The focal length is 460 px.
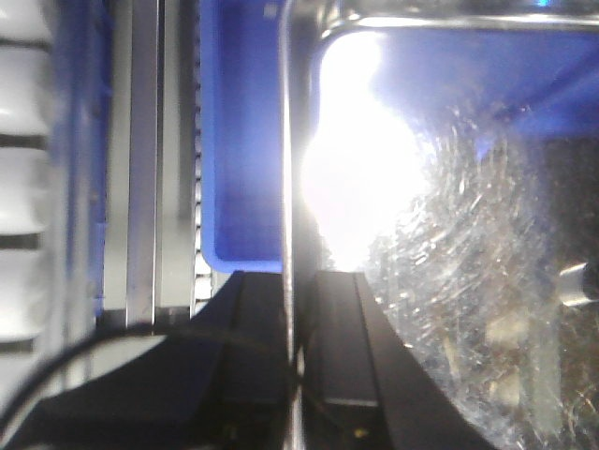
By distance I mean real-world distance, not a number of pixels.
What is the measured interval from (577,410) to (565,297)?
38 millimetres

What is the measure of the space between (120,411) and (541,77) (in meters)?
0.165

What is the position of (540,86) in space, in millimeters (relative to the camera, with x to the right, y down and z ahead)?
(88, -41, 162)

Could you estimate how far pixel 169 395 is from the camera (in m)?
0.064

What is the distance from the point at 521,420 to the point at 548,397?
1.2cm

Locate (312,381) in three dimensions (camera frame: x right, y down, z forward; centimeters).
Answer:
(0.4, 3.0, 7.9)

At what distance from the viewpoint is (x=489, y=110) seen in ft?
0.520

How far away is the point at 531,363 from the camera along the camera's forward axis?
0.507ft

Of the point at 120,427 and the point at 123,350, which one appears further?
the point at 123,350

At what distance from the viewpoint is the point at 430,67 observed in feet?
0.504

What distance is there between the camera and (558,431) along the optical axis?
15.6 cm

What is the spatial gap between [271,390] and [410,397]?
0.072 feet

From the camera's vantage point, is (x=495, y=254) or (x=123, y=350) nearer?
(x=495, y=254)

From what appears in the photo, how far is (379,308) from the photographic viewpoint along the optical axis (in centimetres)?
10.1

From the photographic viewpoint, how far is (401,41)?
150 millimetres

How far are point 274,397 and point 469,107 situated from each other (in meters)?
0.122

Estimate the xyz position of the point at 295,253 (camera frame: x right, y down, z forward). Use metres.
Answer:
(0.002, 0.014, 0.125)

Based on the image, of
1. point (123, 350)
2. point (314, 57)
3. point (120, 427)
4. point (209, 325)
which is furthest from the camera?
point (123, 350)

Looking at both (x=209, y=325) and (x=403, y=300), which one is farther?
(x=403, y=300)

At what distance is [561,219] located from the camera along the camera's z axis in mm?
161

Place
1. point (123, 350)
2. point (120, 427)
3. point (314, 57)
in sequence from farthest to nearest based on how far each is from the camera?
point (123, 350)
point (314, 57)
point (120, 427)

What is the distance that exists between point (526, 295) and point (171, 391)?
132 millimetres

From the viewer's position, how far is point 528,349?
0.154m
